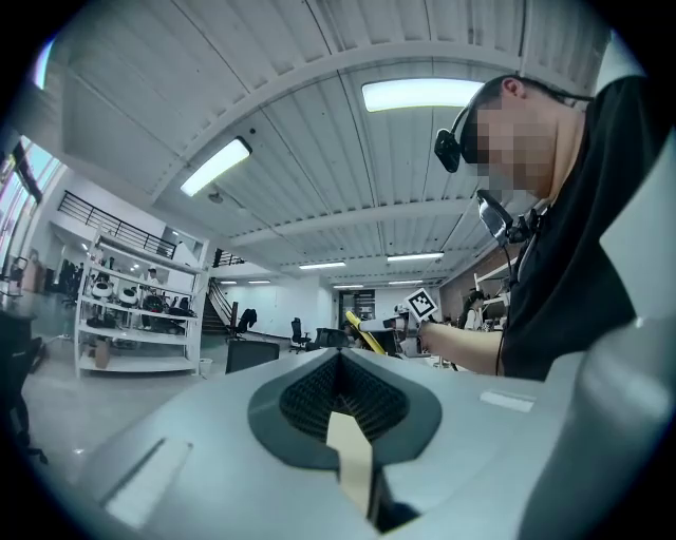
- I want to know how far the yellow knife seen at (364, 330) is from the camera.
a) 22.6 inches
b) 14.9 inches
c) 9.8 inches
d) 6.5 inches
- b
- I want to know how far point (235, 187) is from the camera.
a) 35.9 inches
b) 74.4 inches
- b
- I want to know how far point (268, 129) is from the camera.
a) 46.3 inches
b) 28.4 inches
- a
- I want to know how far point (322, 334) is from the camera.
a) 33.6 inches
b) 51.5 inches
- b
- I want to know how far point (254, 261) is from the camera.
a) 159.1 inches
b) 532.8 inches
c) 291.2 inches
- a
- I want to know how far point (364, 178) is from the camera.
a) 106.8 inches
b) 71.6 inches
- b
